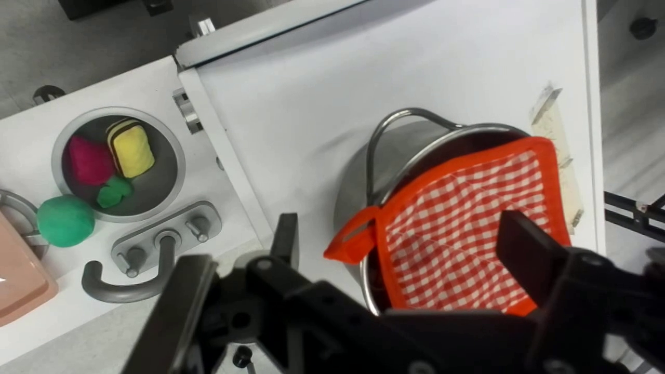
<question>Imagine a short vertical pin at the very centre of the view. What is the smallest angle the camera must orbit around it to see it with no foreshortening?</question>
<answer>64 deg</answer>
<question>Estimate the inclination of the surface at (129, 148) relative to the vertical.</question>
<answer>64 deg</answer>
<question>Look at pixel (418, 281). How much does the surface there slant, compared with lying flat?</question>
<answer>3 deg</answer>
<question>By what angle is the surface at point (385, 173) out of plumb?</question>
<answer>2 deg</answer>
